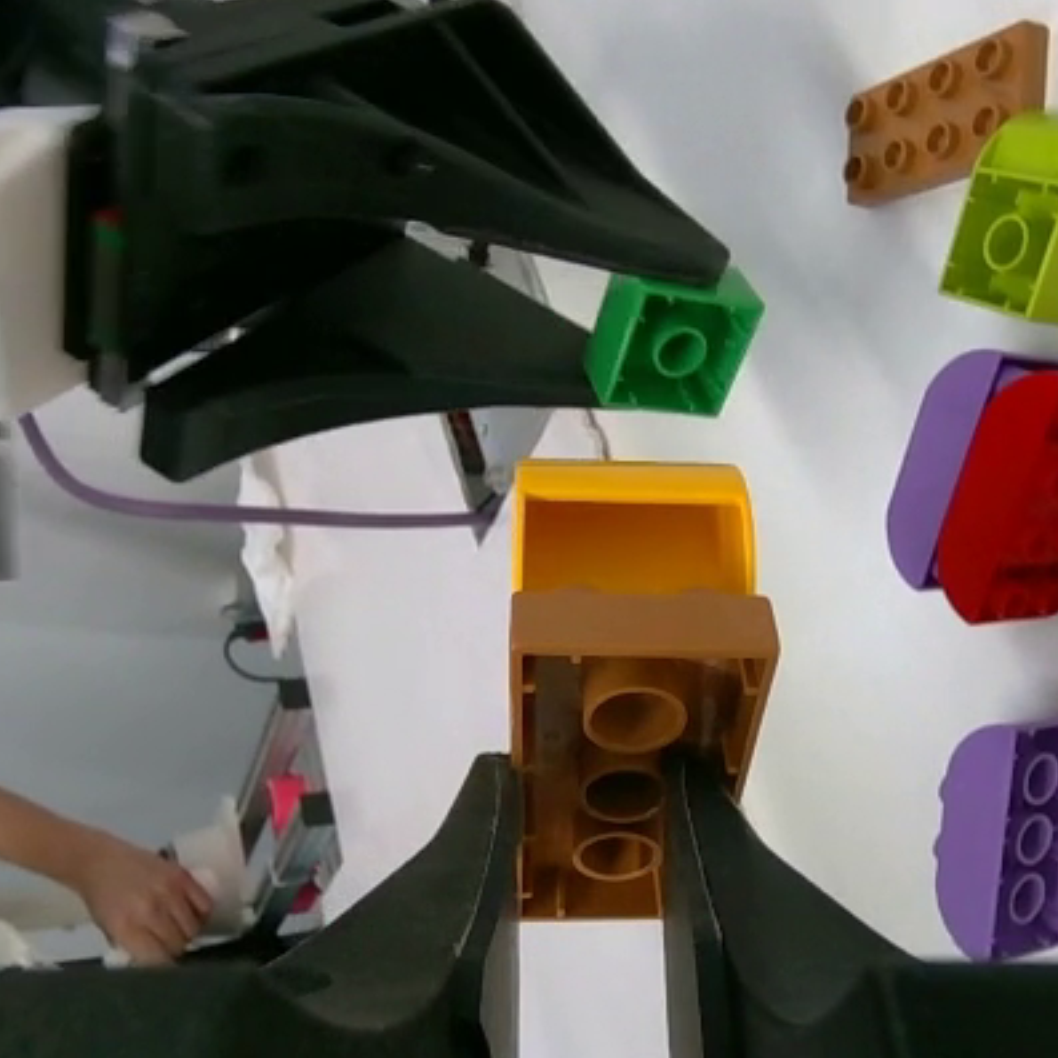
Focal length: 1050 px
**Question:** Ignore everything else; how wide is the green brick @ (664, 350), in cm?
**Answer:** Around 3.7 centimetres, I'd say.

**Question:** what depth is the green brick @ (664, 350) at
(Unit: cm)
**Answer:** I'd estimate 24.8 centimetres.

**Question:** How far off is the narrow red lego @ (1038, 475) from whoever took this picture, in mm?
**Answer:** Estimated at 243 millimetres.

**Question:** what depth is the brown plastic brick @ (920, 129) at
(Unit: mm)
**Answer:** That's 291 millimetres.

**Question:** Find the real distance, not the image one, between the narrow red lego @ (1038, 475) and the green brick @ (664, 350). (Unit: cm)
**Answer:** The distance is about 9.2 centimetres.

